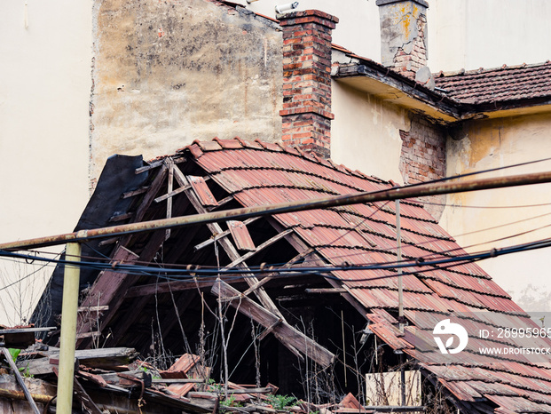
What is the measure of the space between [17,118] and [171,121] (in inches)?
131

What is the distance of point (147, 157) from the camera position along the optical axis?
29353mm

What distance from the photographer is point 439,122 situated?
3080cm

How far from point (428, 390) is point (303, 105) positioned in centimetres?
933

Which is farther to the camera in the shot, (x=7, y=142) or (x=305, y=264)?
(x=7, y=142)

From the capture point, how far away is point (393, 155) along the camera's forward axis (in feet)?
95.0

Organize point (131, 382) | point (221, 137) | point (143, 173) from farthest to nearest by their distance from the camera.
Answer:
point (221, 137)
point (143, 173)
point (131, 382)

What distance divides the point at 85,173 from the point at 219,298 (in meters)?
14.0

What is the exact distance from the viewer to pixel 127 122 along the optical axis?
30.1 m

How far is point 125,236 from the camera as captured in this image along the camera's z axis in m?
19.8

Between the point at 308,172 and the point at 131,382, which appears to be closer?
the point at 131,382

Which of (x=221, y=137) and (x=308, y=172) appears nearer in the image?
(x=308, y=172)

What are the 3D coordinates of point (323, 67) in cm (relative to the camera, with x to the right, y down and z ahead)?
(73, -211, 2603)

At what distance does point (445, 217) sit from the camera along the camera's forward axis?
31.0 metres

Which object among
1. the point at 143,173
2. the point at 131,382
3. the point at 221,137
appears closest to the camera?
the point at 131,382

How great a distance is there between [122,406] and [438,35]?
24.5 meters

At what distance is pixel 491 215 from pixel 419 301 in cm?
1127

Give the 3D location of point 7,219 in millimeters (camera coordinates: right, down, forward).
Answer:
(-4695, 225, 29958)

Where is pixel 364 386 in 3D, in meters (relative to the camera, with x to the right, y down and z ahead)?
(1.06, 2.14, 20.45)

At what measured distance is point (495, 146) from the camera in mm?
30435

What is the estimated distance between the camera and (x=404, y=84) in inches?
1086

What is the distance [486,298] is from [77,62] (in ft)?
37.4

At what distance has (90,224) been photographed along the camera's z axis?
63.7 ft
